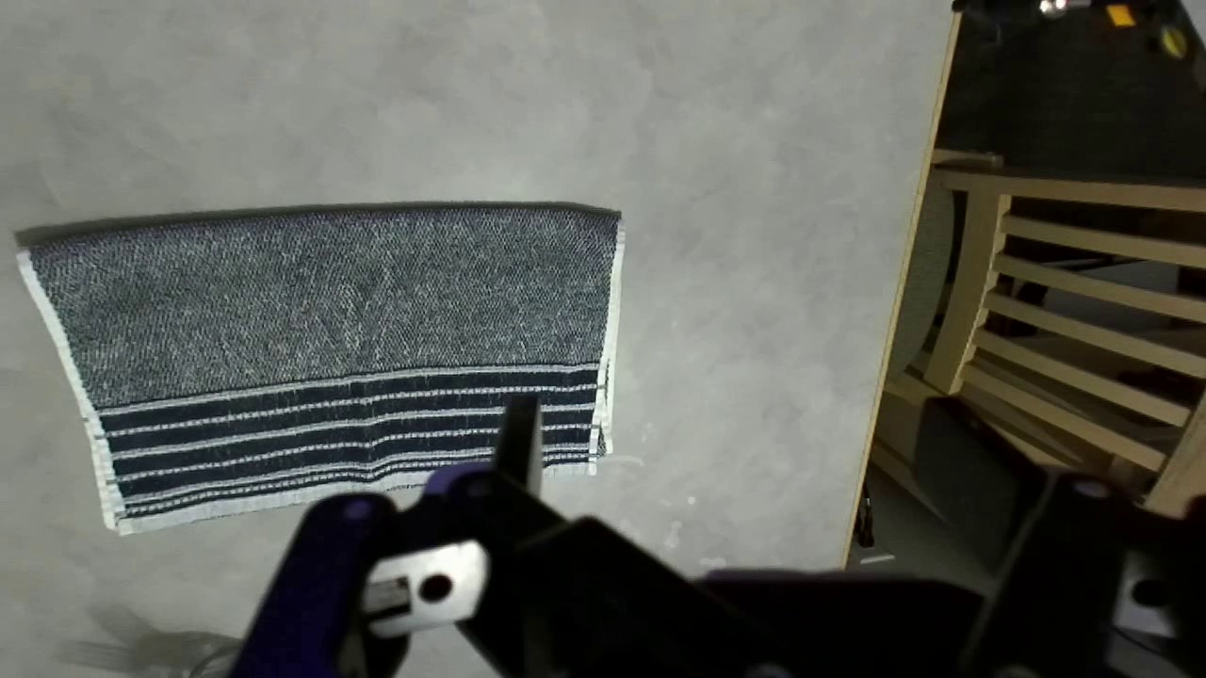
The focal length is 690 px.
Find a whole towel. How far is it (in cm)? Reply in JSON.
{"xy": [330, 301], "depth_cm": 53.1}
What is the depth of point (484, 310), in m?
0.567
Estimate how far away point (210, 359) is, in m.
0.523
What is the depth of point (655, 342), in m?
0.631
